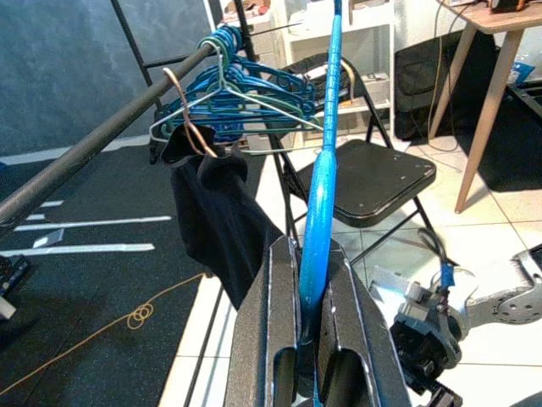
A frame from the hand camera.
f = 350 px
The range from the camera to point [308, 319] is 78 mm.
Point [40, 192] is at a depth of 259 mm.
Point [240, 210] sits 494 mm from the camera.
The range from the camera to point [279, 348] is 65 mm.
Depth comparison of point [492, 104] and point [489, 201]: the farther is point [489, 201].
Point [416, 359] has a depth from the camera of 307 mm.
